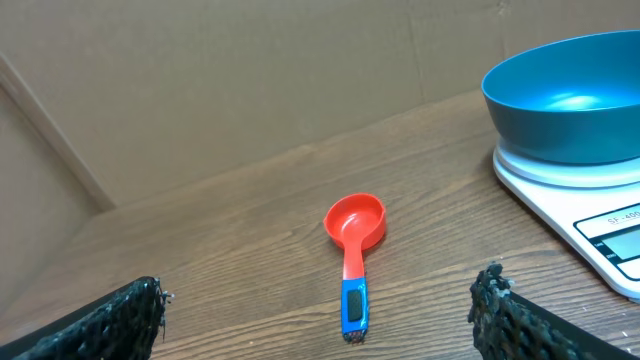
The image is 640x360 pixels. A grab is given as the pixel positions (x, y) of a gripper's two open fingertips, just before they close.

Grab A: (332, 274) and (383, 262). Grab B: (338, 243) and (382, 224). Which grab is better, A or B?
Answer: A

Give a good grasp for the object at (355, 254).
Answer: [[336, 270], [382, 256]]

